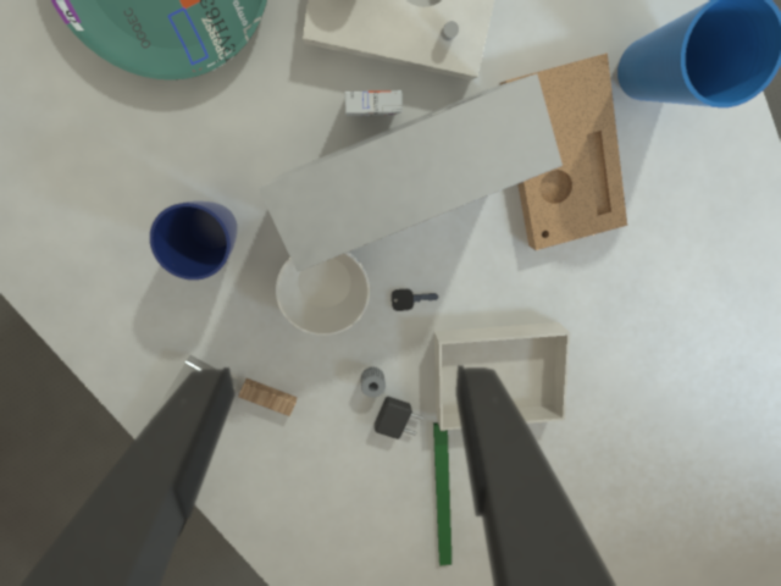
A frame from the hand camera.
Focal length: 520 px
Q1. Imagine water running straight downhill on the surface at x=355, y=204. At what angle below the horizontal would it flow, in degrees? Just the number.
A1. 0

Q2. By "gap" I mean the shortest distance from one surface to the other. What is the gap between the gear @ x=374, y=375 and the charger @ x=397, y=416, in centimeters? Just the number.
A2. 1.3

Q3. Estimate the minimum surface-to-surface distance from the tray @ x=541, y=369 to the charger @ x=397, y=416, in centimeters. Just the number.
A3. 1.4

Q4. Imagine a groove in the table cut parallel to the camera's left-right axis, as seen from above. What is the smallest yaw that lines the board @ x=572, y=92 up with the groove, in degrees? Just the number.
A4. 75

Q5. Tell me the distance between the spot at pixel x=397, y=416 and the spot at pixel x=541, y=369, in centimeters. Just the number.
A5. 15.7

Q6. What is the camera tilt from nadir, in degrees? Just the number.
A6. 18

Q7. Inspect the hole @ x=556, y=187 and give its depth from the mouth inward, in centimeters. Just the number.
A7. 0.9

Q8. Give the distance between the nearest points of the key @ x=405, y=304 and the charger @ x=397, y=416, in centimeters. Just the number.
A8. 9.2

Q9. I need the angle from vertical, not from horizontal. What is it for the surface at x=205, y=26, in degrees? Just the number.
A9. 90

